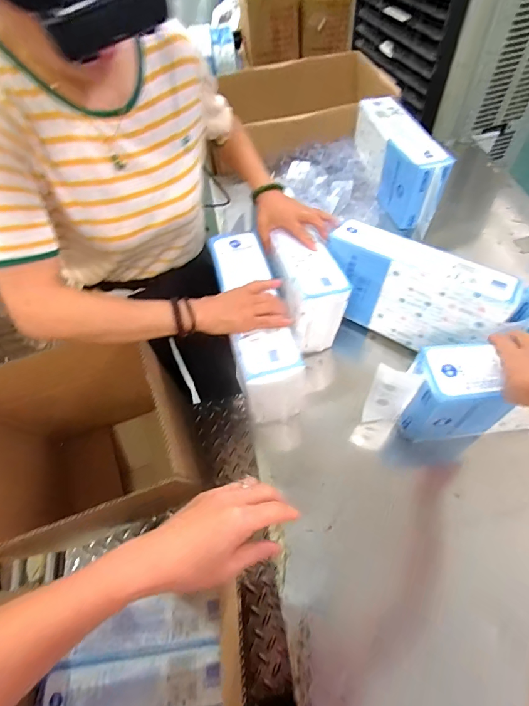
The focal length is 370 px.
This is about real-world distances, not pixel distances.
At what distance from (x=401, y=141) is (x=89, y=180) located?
2.158ft

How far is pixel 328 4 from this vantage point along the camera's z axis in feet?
7.00

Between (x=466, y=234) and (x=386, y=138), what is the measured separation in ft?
2.28

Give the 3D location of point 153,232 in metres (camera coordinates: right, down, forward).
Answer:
(-0.177, -0.192, 0.585)

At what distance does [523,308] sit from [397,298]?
18.5 cm

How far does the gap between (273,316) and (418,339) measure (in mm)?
280

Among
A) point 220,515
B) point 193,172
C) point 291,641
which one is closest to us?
point 220,515

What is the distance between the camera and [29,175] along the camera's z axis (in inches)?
18.12

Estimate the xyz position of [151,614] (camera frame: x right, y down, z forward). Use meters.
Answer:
(-0.202, 0.469, 0.661)

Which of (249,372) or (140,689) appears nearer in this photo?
(249,372)

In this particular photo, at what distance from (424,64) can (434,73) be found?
0.228 feet

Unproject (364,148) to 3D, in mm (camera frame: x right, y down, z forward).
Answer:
(254, -521, 937)

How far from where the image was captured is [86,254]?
1.928 feet

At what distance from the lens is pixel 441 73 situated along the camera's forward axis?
103.1 cm

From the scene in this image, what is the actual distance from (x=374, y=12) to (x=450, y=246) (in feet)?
2.65

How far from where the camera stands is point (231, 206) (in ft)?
3.15

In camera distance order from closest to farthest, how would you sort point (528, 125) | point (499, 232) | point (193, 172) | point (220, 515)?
1. point (220, 515)
2. point (193, 172)
3. point (499, 232)
4. point (528, 125)

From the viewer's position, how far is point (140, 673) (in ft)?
2.04

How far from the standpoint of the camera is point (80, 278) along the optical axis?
70.7 centimetres

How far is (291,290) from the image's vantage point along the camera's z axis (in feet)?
2.04

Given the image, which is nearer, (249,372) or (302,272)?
(249,372)

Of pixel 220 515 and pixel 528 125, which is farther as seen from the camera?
pixel 528 125

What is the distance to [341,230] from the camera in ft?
2.18
